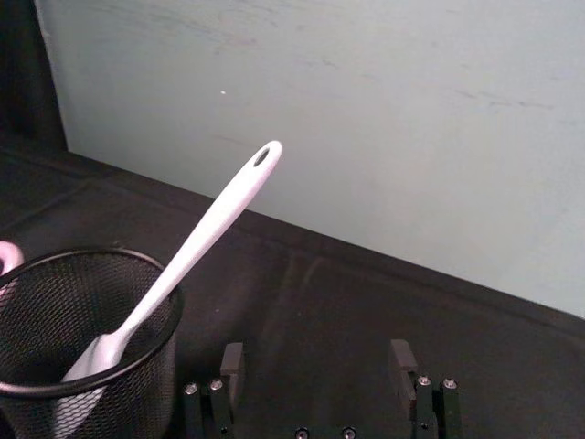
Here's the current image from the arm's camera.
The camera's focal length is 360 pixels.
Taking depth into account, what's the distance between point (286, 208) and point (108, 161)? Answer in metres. 0.458 metres or so.
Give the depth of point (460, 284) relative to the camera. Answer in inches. Approximately 15.1 inches.
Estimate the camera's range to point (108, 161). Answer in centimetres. Around 87.0 centimetres.
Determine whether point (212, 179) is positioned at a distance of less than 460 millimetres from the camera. No
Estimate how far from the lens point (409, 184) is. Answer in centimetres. I'd say 68.0 centimetres.
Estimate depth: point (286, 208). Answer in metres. Looks like 0.789 metres.
